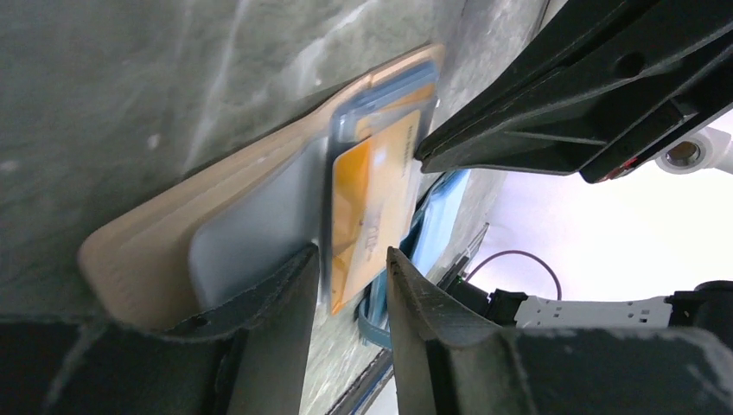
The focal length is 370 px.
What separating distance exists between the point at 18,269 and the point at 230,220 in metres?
0.042

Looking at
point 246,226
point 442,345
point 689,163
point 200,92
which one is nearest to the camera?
point 442,345

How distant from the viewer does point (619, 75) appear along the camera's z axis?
0.128m

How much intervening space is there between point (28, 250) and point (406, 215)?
15.4 cm

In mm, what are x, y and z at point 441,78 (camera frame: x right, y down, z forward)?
(40, -70, 197)

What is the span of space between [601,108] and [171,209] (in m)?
0.170

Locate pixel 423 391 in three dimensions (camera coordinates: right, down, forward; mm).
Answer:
(11, 34, 70)

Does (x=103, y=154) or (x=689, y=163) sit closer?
(x=103, y=154)

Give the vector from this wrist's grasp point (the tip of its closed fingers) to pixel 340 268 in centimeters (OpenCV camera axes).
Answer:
(-0.4, 0.7, 0.6)

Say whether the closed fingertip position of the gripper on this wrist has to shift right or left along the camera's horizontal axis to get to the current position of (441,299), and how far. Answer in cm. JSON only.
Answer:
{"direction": "right", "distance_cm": 2.5}

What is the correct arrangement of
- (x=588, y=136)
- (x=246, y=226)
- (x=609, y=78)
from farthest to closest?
(x=588, y=136), (x=609, y=78), (x=246, y=226)

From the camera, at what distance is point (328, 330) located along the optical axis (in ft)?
0.712

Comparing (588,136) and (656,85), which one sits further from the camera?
(588,136)

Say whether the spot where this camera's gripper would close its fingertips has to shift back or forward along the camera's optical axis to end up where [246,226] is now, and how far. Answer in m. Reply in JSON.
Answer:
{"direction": "back", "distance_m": 0.046}

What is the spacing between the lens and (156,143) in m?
0.075

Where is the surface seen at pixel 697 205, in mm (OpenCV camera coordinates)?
(598, -8, 663)

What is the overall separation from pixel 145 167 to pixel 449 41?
6.30 inches

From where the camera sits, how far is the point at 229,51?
0.264 ft

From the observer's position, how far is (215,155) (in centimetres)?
9.0

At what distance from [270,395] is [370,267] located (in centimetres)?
9.7

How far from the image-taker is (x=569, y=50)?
0.448 ft

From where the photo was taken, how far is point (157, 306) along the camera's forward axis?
8.8 cm

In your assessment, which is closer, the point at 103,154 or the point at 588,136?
the point at 103,154

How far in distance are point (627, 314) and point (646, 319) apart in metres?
0.020

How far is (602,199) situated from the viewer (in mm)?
736

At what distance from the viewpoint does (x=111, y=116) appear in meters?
0.066

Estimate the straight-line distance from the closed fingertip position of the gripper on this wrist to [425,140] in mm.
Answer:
59
